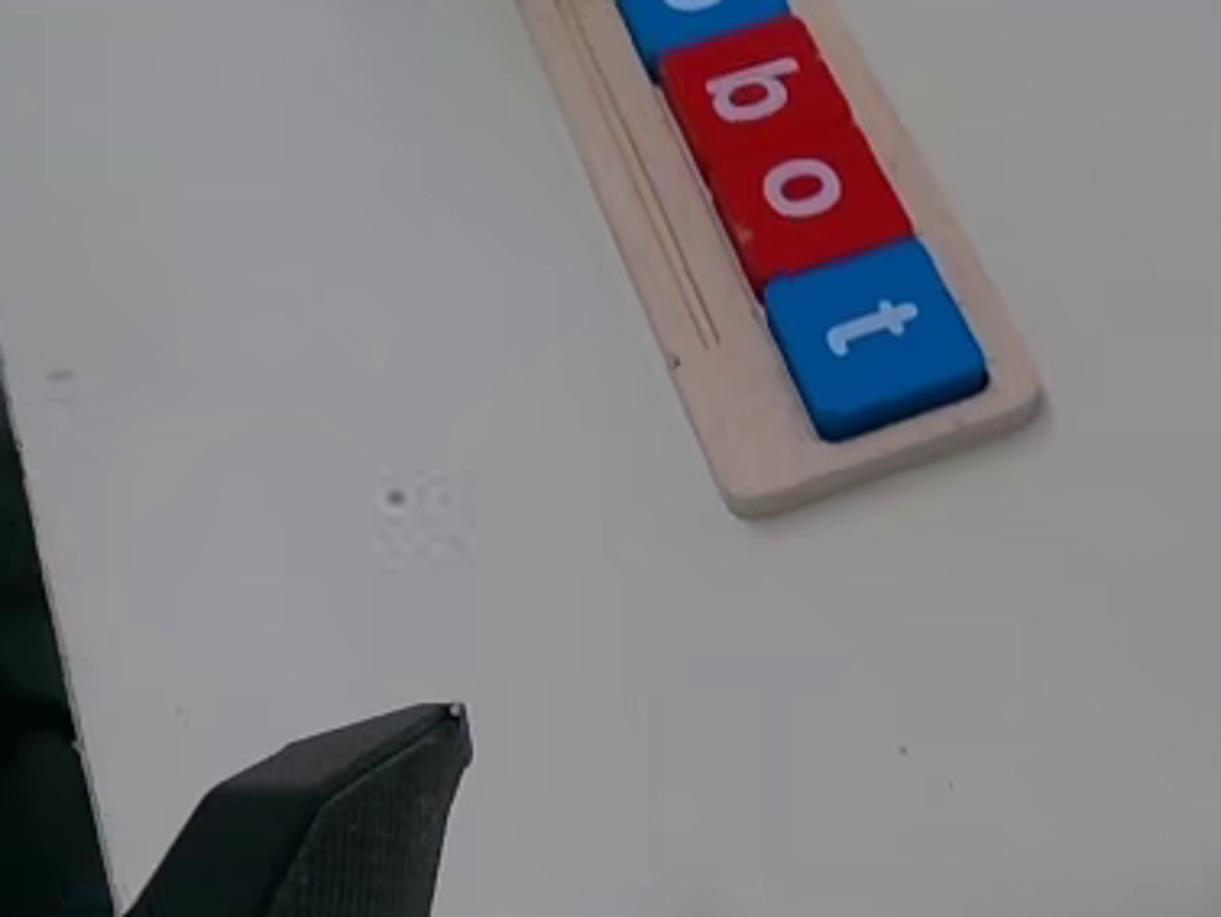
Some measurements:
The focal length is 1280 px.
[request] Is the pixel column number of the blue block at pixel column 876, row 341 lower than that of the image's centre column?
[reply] No.
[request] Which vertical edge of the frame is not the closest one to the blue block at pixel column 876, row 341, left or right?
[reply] Left.
